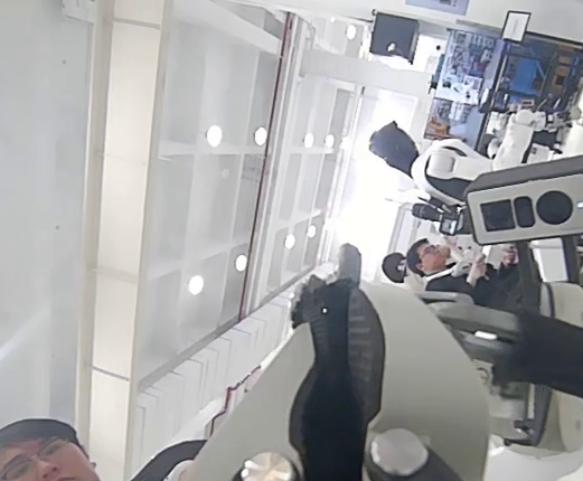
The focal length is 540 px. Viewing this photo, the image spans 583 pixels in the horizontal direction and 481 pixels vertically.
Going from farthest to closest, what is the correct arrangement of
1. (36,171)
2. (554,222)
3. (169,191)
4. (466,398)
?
(169,191)
(36,171)
(554,222)
(466,398)

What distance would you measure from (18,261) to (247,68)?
133.13 inches

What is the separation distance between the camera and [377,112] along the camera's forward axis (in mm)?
6865

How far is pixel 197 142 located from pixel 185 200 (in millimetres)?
605

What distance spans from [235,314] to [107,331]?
7.519 feet

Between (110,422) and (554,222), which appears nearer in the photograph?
(554,222)

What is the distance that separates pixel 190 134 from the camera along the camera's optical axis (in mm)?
5706

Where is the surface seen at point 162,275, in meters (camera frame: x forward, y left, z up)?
(5.682, 1.333, -0.384)

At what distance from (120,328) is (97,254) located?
0.662 metres

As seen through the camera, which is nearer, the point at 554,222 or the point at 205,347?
the point at 554,222

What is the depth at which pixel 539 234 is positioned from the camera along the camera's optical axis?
0.895 ft

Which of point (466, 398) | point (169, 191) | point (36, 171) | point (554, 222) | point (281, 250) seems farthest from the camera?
point (281, 250)

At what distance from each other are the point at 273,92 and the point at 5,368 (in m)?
4.350

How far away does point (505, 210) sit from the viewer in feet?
0.931

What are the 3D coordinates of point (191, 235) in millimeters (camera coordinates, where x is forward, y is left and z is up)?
(6012, 1079, 29)

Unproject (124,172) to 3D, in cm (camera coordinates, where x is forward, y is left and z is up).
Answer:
(457.1, 134.2, 52.2)

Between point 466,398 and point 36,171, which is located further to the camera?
point 36,171

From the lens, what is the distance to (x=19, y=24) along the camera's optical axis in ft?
12.810

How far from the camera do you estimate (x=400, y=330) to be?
0.105 meters

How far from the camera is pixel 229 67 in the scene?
6.076 m

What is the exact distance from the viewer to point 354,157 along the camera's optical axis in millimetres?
6994

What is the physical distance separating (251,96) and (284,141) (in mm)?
751

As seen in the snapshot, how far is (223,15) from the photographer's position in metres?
5.775
